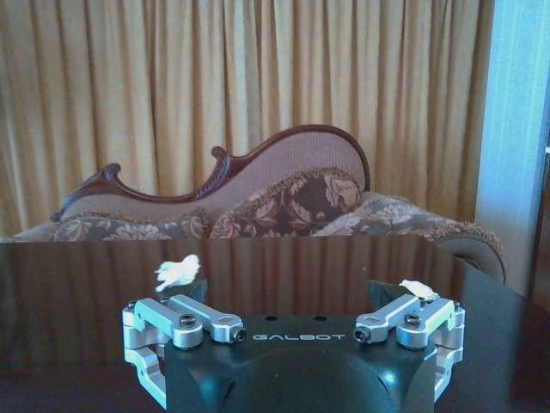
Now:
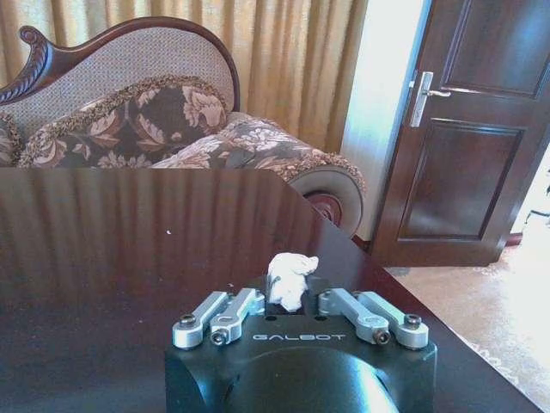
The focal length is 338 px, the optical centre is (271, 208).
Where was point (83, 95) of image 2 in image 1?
[250, 189]
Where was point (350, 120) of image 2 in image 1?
[482, 188]
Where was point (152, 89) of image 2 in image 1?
[301, 180]
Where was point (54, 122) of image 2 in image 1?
[232, 210]
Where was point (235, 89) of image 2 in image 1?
[366, 173]
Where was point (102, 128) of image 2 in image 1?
[265, 212]
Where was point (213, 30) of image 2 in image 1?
[342, 127]
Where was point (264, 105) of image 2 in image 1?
[390, 183]
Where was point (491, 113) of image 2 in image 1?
out of view
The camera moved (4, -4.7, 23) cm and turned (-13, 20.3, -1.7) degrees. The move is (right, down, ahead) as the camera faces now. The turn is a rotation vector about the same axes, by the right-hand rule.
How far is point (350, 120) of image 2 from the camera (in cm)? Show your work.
Same point in image 1: (482, 188)
Lens distortion: small
Corrected for the turn = (482, 188) rotated by (13, -20.3, 1.7) degrees = (346, 120)
Parallax in x = 346 - 350 = -4 px, too small to triangulate
Depth ~ 198.4 cm
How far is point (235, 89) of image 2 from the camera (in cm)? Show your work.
Same point in image 1: (366, 173)
Lens distortion: small
Corrected for the turn = (366, 173) rotated by (13, -20.3, 1.7) degrees = (247, 95)
Parallax in x = 247 - 235 = 12 px
Pixels from centre = 247 - 271 = -24 px
Depth = (focal length * move right - pixels from centre * move ahead) / parallax = (338 * 4 - (-24) * 23) / 12 = (1352 - (-552)) / 12 = 1904 / 12 = 158.7 cm
